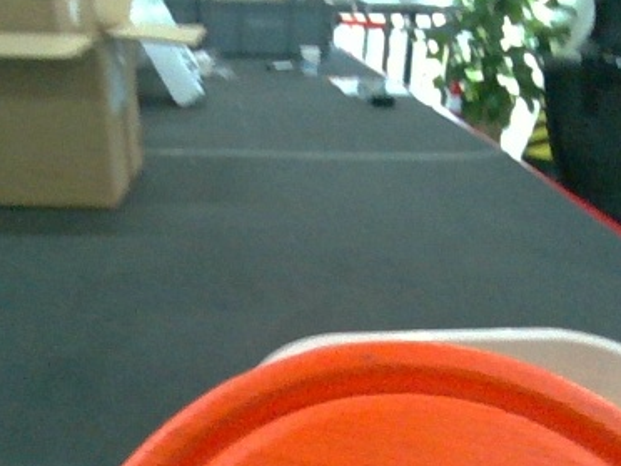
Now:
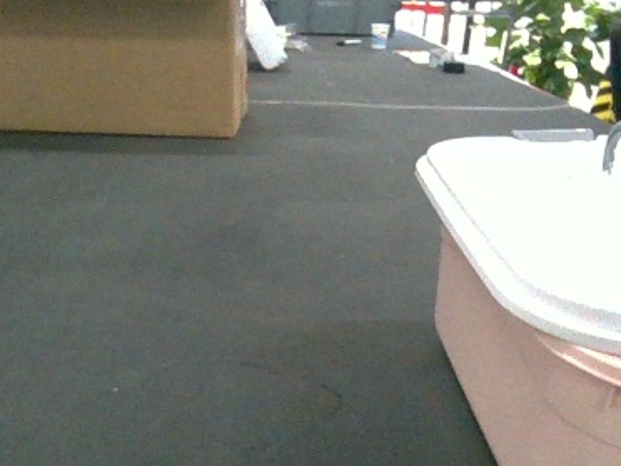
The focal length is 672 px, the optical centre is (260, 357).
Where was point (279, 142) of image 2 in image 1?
[167, 214]
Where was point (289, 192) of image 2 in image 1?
[158, 296]
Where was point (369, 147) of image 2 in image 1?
[269, 220]
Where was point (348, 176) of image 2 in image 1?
[235, 266]
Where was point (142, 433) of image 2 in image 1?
out of view
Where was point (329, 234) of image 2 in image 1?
[190, 367]
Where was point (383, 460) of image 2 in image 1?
out of view
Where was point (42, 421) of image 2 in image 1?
out of view
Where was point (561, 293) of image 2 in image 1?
out of view
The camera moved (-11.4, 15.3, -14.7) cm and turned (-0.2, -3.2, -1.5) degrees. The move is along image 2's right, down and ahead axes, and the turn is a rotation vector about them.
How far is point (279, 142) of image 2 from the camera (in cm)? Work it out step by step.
Same point in image 1: (167, 214)
Lens distortion: small
With the camera's turn undone = (167, 214) rotated by (0.2, 3.2, 1.5) degrees = (209, 211)
Disparity in x = 209 - 279 = -70 px
Pixels from centre = 209 - 260 = -51 px
Depth = (focal length × move right - pixels from centre × move ahead) / disparity = (672 × (-11.4) - (-51) × (-14.7)) / (-70) = (-7660.8 - 749.7) / (-70) = -8410.5 / (-70) = 120.2 cm
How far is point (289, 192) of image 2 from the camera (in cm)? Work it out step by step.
Same point in image 1: (158, 296)
Lens distortion: small
With the camera's turn undone = (158, 296) rotated by (0.2, 3.2, 1.5) degrees = (198, 292)
Disparity in y = 292 - 192 = 100 px
Pixels from centre = 292 - 357 = -65 px
Depth = (focal length × move down - pixels from centre × move ahead) / disparity = (672 × 15.3 - (-65) × (-14.7)) / 100 = (10281.6 - 955.5) / 100 = 9326.1 / 100 = 93.3 cm
